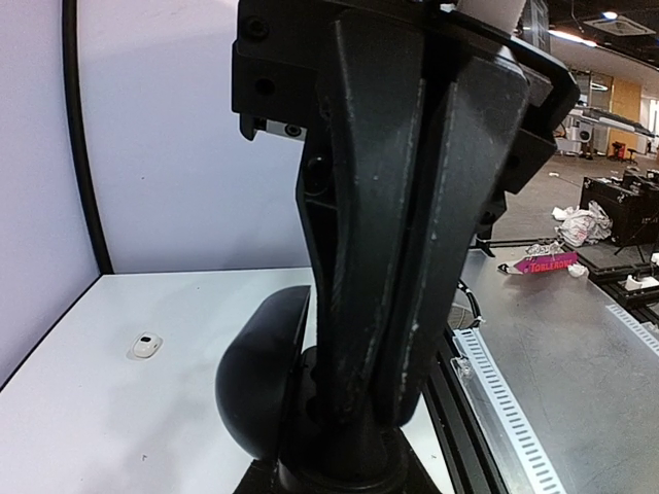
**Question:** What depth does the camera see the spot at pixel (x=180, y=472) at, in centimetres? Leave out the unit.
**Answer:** 33

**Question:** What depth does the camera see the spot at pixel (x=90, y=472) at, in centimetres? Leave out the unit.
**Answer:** 31

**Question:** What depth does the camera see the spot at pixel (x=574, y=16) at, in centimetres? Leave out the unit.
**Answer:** 339

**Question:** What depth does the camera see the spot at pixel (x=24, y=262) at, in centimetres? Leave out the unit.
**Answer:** 55

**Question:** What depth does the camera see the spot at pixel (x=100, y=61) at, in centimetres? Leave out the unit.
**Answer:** 66

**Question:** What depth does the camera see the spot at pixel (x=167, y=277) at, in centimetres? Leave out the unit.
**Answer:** 79

